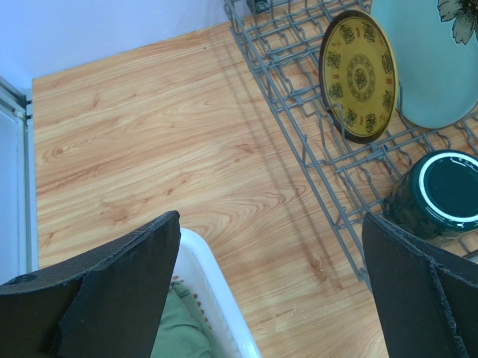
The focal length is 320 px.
In a 180-degree rotated copy of this photo, is the gripper to the right of the dark teal mug at x=451, y=193?
Yes
If someone blew on the yellow patterned plate at x=360, y=74 from the side facing away from the middle of the photo, which way would it drift in the image, left or right?
Left
